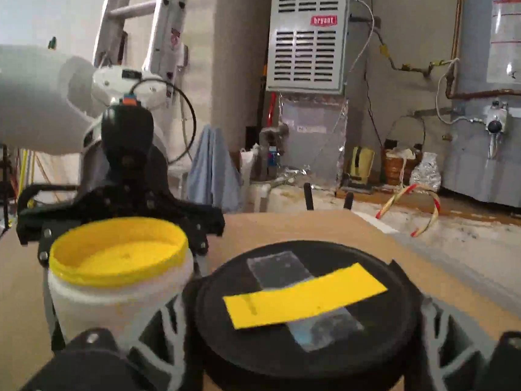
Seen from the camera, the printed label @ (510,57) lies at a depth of 112 cm.
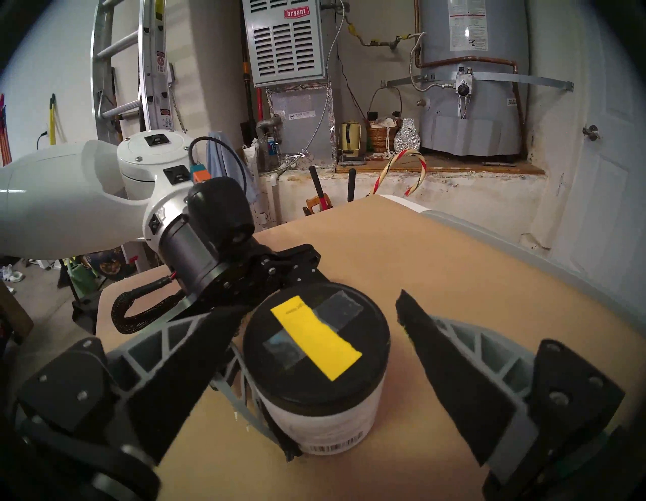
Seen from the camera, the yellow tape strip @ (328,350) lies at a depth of 11 cm.
